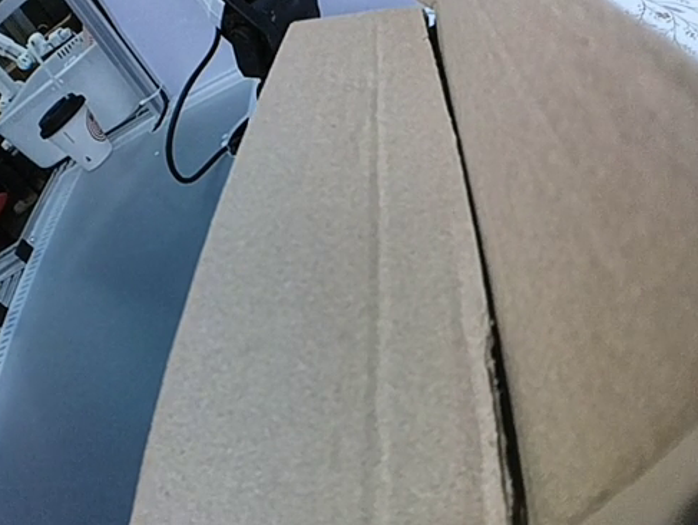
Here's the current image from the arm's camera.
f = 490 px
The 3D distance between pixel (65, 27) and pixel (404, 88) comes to 1.153 m.
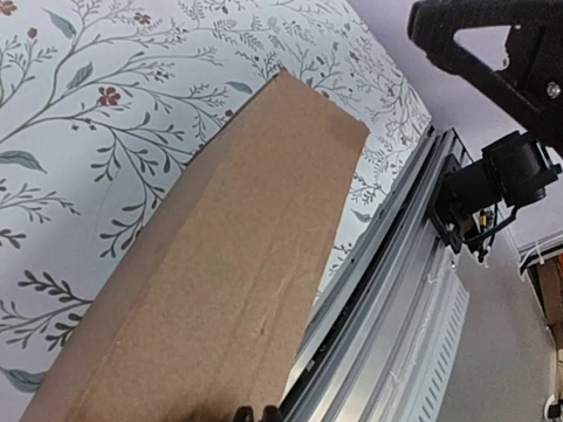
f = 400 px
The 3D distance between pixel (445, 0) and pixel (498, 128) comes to 0.618 m.
